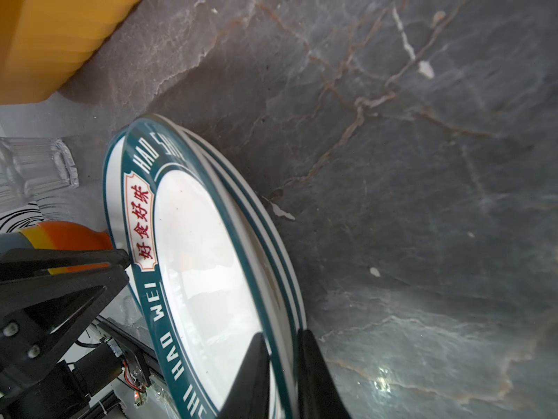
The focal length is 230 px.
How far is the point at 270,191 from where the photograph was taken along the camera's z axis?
5.15 inches

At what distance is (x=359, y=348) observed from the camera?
0.420 ft

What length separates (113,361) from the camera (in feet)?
1.36

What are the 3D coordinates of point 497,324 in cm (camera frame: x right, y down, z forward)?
(8.2, 4.0, 8.7)

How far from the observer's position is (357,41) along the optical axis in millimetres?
86

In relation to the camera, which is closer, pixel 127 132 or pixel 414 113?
pixel 414 113

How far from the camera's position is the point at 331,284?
12.5cm

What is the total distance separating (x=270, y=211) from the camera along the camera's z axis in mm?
136

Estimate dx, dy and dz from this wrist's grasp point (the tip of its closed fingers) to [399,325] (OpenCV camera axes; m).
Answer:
(0.057, 0.001, 0.015)

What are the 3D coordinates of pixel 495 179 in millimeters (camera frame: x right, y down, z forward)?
(70, -9, 75)

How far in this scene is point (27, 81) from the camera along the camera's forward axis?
19.1cm

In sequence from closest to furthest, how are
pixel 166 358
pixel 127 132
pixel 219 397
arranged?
1. pixel 127 132
2. pixel 219 397
3. pixel 166 358

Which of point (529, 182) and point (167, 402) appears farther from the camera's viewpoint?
point (167, 402)

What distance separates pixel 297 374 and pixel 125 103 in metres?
0.22

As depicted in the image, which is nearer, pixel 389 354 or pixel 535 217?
pixel 535 217

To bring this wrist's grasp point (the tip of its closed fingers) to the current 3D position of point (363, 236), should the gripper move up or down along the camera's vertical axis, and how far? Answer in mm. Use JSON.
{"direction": "up", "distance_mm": 38}

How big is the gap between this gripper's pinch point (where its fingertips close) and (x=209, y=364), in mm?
114

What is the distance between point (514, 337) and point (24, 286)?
25.0cm

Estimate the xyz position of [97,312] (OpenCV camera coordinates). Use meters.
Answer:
(-0.133, 0.070, 0.173)

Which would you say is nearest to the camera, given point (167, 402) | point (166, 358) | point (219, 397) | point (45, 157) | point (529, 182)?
point (529, 182)

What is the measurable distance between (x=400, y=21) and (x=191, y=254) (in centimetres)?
16.8

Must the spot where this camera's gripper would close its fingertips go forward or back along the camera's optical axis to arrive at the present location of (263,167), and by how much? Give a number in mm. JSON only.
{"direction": "forward", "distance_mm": 35}

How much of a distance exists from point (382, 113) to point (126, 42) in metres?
0.18

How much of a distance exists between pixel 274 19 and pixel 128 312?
1.390ft

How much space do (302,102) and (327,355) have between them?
0.14 m

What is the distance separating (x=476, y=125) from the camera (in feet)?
0.24

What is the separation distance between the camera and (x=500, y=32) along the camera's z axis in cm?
6.5
